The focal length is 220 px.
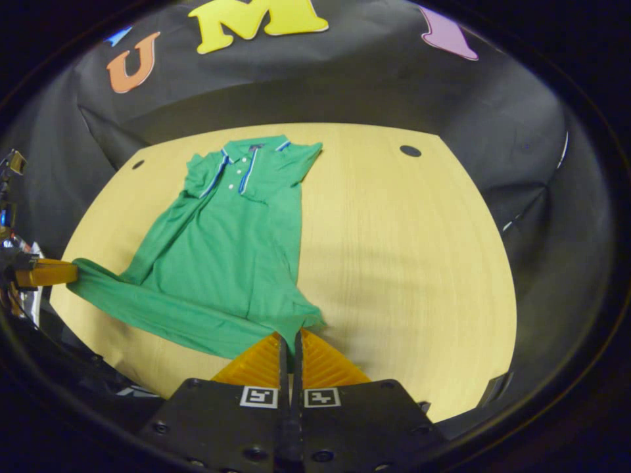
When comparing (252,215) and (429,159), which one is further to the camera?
(429,159)

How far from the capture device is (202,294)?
24.4 centimetres

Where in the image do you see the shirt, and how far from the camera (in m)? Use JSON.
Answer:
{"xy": [227, 244], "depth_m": 0.289}

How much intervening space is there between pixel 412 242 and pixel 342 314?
15.5 cm

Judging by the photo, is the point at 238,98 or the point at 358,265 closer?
the point at 358,265

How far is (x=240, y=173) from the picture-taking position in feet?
1.297

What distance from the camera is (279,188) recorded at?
1.169 feet

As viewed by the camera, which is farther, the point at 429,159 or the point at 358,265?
the point at 429,159

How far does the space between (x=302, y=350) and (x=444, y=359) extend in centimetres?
21.7

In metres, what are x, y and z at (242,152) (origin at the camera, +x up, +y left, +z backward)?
(0.234, 0.170, -0.448)

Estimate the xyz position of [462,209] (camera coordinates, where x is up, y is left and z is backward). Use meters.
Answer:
(0.060, -0.281, -0.324)

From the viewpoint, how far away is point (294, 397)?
0.204 feet

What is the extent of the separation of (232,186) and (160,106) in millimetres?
503

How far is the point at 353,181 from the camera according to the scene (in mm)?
369

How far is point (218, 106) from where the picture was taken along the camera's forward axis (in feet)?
1.487

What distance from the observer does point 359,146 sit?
1.464 ft

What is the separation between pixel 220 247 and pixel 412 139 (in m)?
0.554

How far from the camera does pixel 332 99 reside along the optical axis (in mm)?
441
